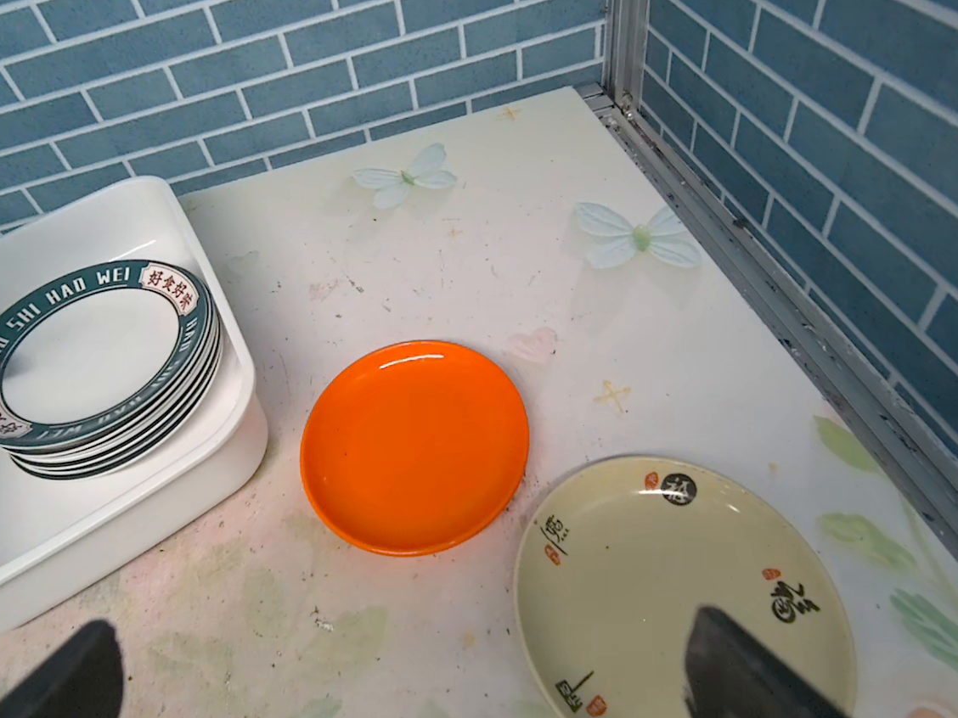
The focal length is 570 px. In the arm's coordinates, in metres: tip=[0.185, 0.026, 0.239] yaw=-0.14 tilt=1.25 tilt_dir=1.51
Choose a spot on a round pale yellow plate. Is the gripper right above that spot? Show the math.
Round pale yellow plate: at (649, 540)
Spot straight below the gripper: below the picture
Error right in the picture ≈ 0.096 m
Error up in the picture ≈ 0.112 m
Picture right, in the arm's axes = (cos(yaw), sin(yaw)) = (cos(-0.14), sin(-0.14)) = (0.990, -0.140)
Picture up, in the arm's axes = (-sin(yaw), cos(yaw)) = (0.140, 0.990)
Move = error right · picture right + error up · picture up = 0.096 · (0.990, -0.140) + 0.112 · (0.140, 0.990) = (0.111, 0.097) m
New position = tip + move = (0.185, 0.026) + (0.111, 0.097) = (0.296, 0.123) m
Distance to move = √(0.111² + 0.097²) = 0.147 m
Lined up (within 0.02 m)? 0.147 ≥ 0.02, so no
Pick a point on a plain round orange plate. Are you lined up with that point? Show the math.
Plain round orange plate: at (417, 423)
Spot straight below the gripper: below the picture
Error right in the picture ≈ -0.032 m
Error up in the picture ≈ 0.199 m
Picture right, in the arm's axes = (cos(yaw), sin(yaw)) = (cos(-0.14), sin(-0.14)) = (0.990, -0.140)
Picture up, in the arm's axes = (-sin(yaw), cos(yaw)) = (0.140, 0.990)
Move = error right · picture right + error up · picture up = -0.032 · (0.990, -0.140) + 0.199 · (0.140, 0.990) = (-0.004, 0.201) m
New position = tip + move = (0.185, 0.026) + (-0.004, 0.201) = (0.181, 0.227) m
Distance to move = √((-0.004)² + 0.201²) = 0.201 m
Lined up (within 0.02 m)? 0.201 ≥ 0.02, so no
